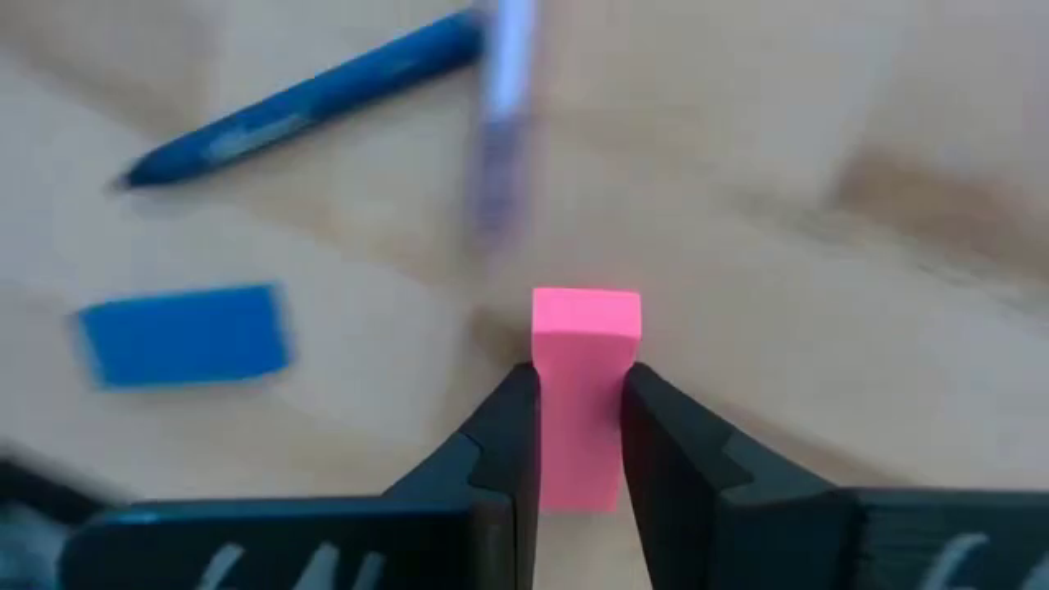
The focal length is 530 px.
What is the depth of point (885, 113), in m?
0.092
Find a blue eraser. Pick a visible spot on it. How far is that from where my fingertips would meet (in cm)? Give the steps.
Where the fingertips would meet: pixel (586, 386), depth ~ 10.9 cm
Blue eraser: pixel (202, 336), depth ~ 12.4 cm
Forward = object depth - fingertip depth = 12.4 - 10.9 = 1.5 cm
Right of the fingertips ~ -8.9 cm
Down from the fingertips ~ -0.9 cm
Straight-line distance = sqrt(forward**2 + right**2 + down**2) = sqrt(1.5**2 + (-8.9)**2 + (-0.9)**2) = 9.1 cm
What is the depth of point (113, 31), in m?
0.110
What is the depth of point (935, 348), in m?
0.101
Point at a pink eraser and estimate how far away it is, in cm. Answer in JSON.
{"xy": [584, 318], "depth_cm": 9.5}
